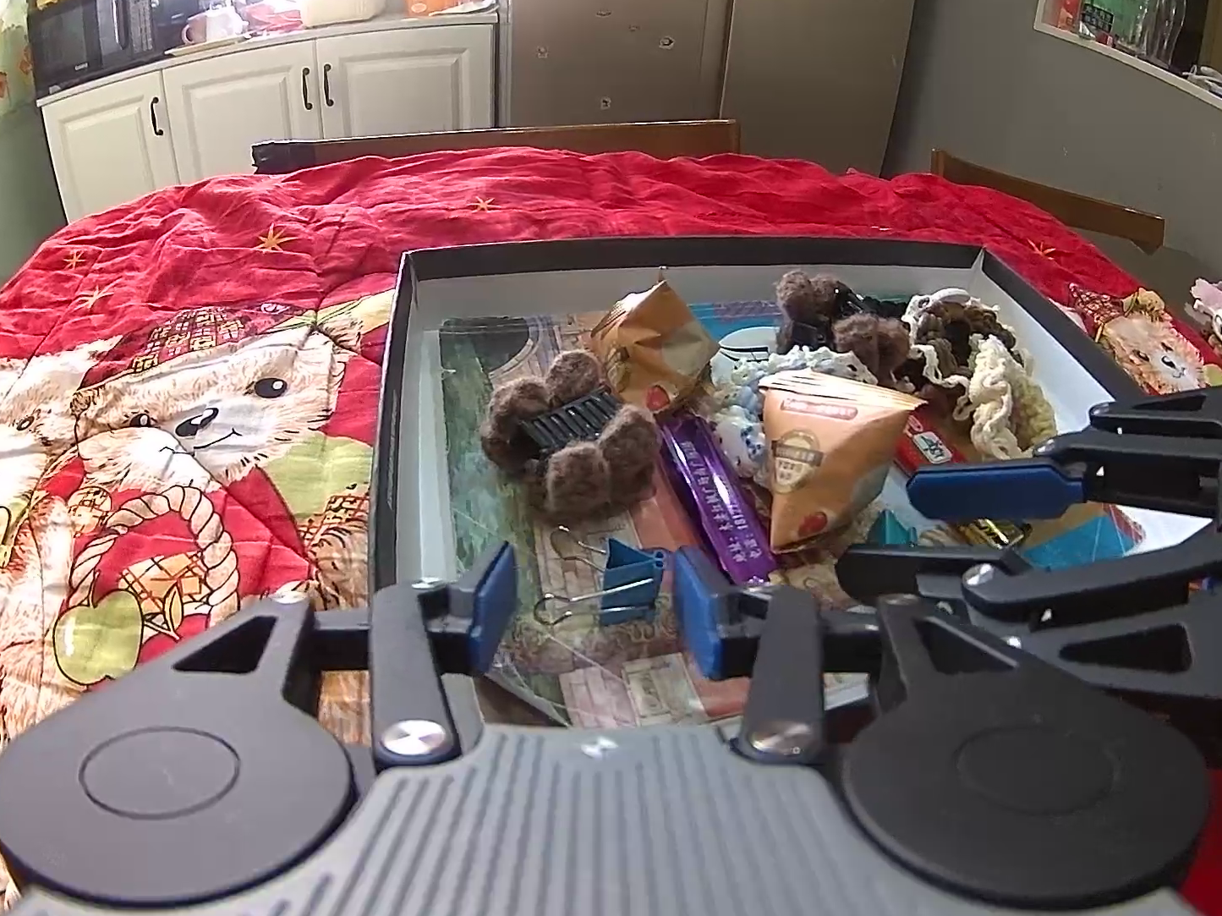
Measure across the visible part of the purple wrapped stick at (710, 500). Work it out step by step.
Actual size ≈ 1.8 cm
Opposite edges: (688, 513), (740, 485)
Size in the image = √((740 - 688)² + (513 - 485)²) = 59 px
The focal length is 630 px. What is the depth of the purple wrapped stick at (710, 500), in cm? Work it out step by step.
Depth = focal length · actual size / size in the image = 630 · 1.8 / 59 = 19.2 cm
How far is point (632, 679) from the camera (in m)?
0.15
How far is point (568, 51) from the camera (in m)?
1.10
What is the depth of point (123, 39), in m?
1.07
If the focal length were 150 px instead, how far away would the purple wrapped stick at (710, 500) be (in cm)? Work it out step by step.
Depth = focal length · actual size / size in the image = 150 · 1.8 / 59 = 4.6 cm
